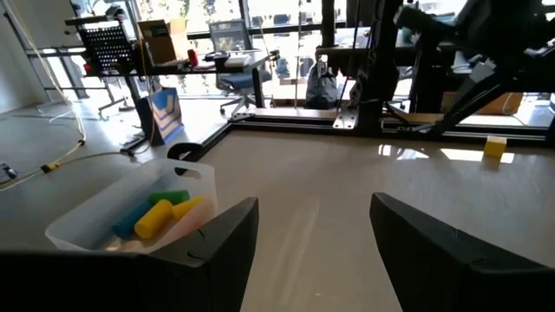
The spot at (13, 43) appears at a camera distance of 397 cm.
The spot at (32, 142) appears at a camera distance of 318 cm.
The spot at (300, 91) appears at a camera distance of 346 cm.
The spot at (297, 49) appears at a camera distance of 330 cm.
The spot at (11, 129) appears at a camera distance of 363 cm.
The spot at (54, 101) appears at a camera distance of 432 cm.
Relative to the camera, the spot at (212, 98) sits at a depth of 363 cm.
